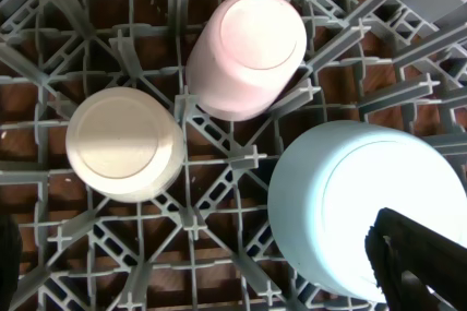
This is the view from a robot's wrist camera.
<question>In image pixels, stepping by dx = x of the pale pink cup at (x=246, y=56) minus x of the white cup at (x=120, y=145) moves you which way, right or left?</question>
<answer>Right</answer>
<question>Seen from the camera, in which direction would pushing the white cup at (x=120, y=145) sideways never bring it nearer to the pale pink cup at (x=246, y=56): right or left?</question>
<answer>Left</answer>
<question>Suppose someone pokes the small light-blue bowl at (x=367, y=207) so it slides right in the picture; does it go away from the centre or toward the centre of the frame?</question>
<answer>Away from the centre</answer>
